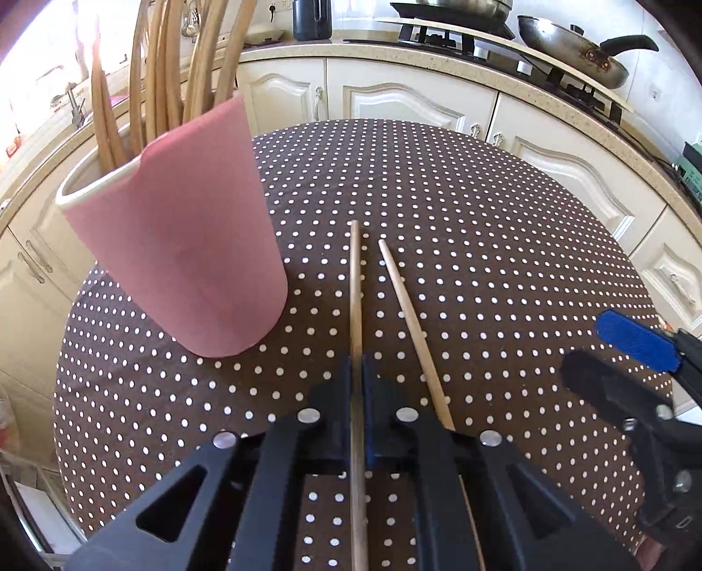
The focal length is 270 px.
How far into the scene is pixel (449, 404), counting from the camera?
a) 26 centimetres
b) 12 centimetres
b
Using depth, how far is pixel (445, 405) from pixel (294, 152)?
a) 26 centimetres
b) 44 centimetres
a
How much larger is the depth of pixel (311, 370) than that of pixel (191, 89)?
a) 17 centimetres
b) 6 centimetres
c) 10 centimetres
b
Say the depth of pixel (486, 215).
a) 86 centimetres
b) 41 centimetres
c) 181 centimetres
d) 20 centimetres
d
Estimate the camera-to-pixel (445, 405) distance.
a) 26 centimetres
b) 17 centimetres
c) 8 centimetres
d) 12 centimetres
d
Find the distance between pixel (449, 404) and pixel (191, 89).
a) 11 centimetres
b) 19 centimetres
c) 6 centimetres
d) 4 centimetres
b
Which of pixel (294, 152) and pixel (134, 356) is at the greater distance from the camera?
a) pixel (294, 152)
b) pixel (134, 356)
a
